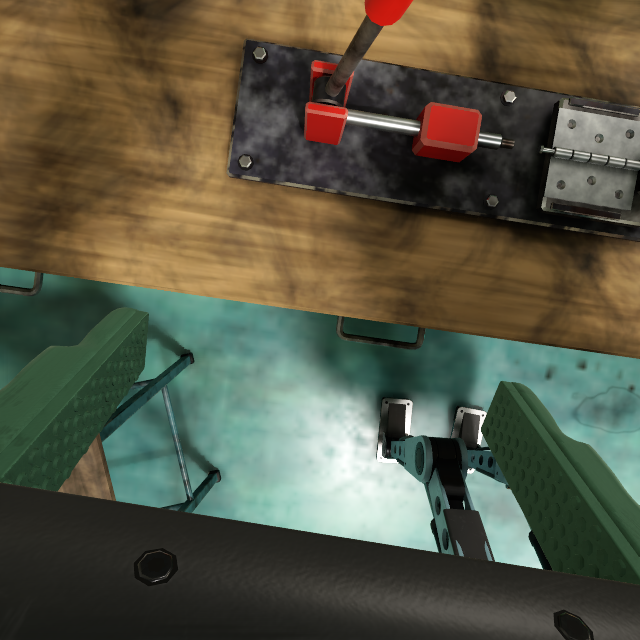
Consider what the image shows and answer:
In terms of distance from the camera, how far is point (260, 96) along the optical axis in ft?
1.718

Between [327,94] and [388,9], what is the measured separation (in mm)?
159

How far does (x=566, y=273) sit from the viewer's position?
0.565 m

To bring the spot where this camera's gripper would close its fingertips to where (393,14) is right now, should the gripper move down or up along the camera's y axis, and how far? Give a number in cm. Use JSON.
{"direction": "up", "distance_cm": 20.5}

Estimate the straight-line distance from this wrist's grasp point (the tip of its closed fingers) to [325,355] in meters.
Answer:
1.268

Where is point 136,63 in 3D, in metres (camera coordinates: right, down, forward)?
(-0.203, -0.283, 0.527)

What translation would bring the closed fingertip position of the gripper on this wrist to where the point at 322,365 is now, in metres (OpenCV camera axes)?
(0.006, 0.118, 1.266)

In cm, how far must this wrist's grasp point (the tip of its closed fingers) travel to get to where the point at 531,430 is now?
6.2

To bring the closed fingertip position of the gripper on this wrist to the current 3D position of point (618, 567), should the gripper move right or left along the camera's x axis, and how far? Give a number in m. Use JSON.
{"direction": "right", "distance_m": 0.056}

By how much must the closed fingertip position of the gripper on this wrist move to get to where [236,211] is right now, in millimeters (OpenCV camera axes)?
(-96, -141, 391)

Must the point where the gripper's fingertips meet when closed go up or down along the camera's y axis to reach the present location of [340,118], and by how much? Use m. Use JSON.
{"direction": "up", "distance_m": 0.206}

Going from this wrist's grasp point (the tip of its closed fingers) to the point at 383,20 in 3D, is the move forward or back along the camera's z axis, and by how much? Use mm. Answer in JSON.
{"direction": "forward", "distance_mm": 147}

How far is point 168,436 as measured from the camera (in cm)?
141.2

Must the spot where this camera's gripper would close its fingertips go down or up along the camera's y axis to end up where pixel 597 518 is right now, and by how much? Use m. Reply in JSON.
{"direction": "down", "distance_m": 0.024}

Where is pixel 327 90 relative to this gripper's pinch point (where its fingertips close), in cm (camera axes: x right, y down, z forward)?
(0.6, -22.7, 28.4)

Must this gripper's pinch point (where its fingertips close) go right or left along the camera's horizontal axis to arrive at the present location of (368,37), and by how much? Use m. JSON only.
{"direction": "right", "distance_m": 0.033}

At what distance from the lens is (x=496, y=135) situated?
50.7 cm

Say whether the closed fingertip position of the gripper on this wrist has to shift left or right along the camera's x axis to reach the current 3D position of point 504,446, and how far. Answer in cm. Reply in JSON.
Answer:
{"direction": "right", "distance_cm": 5.4}
